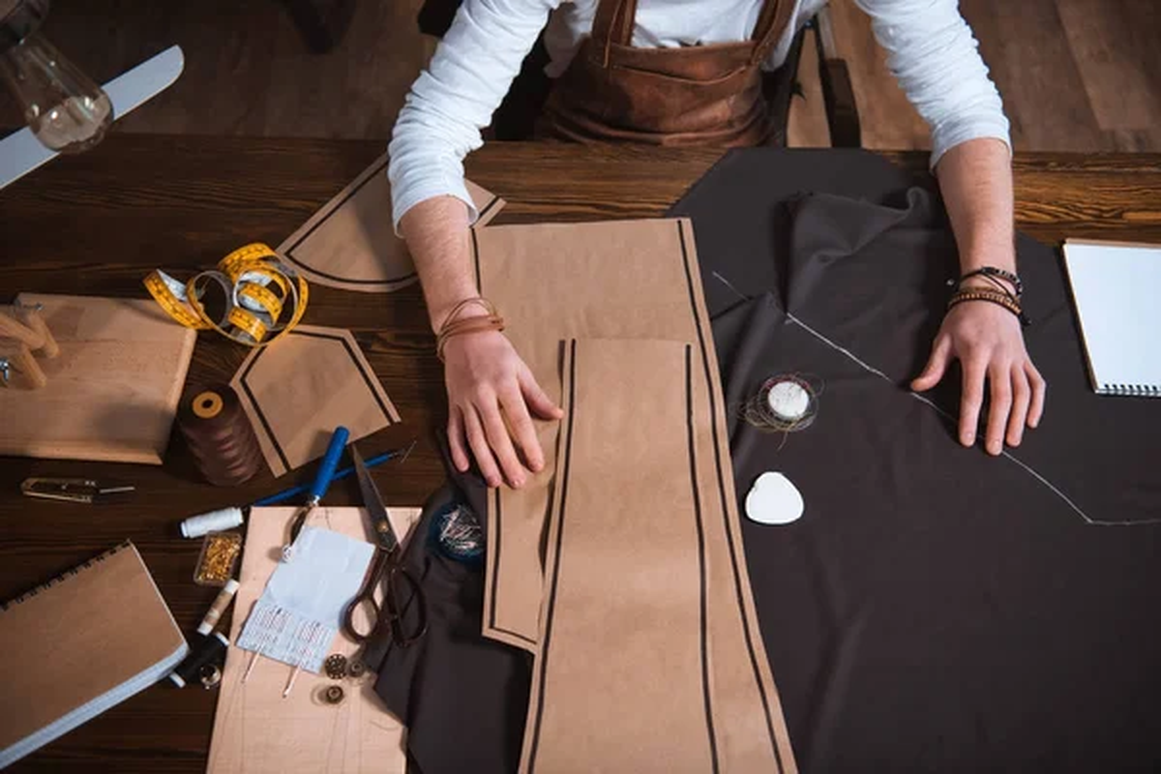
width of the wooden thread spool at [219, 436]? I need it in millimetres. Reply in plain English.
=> The wooden thread spool at [219, 436] measures 60 millimetres across.
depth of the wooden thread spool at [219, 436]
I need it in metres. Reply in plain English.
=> The range from the camera to the wooden thread spool at [219, 436] is 1.077 metres.
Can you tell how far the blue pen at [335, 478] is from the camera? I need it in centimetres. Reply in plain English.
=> From the viewpoint of this photo, the blue pen at [335, 478] is 115.2 centimetres away.
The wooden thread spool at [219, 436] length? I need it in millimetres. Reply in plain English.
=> The longest side of the wooden thread spool at [219, 436] is approximately 95 millimetres.
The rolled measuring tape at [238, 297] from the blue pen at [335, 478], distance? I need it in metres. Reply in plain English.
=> The blue pen at [335, 478] lies at a distance from the rolled measuring tape at [238, 297] of about 0.219 metres.
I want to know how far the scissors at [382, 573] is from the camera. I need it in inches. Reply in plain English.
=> The camera sees the scissors at [382, 573] at a depth of 43.6 inches.
